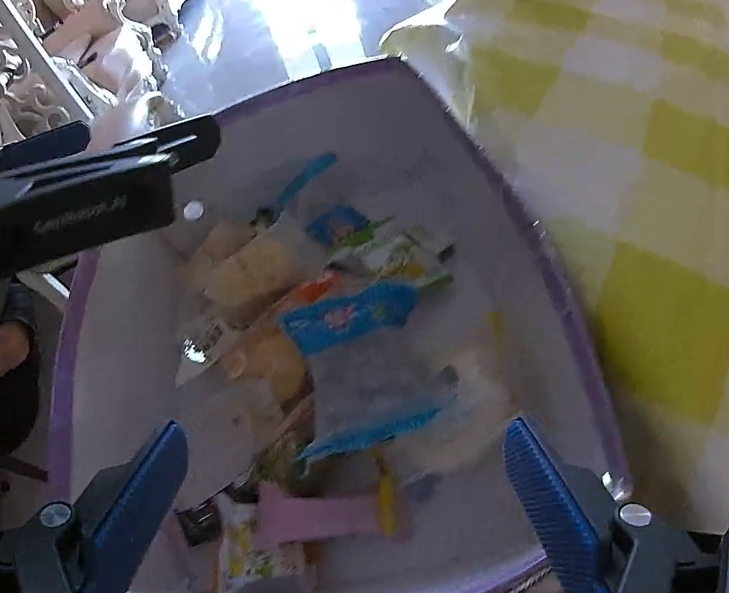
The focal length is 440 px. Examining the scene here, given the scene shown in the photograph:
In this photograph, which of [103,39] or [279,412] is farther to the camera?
[103,39]

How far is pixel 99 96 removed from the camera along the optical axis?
142.3 centimetres

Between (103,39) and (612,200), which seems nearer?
(612,200)

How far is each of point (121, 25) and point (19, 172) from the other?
8.215ft

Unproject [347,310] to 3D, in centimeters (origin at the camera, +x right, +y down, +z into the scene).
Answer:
(-0.9, 0.8, 23.5)

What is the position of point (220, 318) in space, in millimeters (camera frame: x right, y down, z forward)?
(-105, 16, 308)

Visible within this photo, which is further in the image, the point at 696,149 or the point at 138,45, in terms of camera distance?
the point at 138,45

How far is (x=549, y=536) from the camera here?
81 millimetres

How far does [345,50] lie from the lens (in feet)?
6.086

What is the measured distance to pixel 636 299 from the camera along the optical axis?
14.0 centimetres

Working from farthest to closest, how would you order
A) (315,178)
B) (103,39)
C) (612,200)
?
(103,39)
(315,178)
(612,200)

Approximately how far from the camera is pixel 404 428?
20.4 cm

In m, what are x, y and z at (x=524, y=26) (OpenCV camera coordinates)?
(0.111, -0.184, 0.247)

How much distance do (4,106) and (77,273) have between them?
1554 mm

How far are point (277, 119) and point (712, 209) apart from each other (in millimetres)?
294

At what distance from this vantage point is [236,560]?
0.662ft

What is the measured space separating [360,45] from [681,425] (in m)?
2.128

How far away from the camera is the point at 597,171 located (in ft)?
0.562

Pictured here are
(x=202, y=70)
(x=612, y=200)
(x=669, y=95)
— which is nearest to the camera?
(x=612, y=200)

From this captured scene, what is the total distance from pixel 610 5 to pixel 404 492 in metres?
0.380

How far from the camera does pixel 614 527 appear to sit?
0.066 metres

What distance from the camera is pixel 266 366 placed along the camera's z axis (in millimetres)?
251

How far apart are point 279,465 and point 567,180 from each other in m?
0.210
